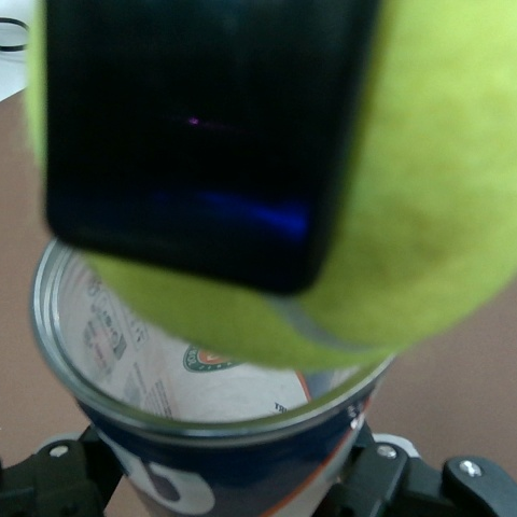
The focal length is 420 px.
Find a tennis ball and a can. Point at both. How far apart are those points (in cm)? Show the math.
Tennis ball: at (471, 128), depth ≈ 5.7 cm
Can: at (212, 435), depth ≈ 8.1 cm
Offset in the image plane ≈ 6.4 cm
Depth offset = 8.1 - 5.7 = 2.4 cm
Total distance = sqrt(offset in the image plane^2 + depth offset^2) = sqrt(6.4^2 + 2.4^2) = 6.8 cm
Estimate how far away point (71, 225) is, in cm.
6.3
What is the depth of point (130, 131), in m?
0.057
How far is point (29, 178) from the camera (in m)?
0.395
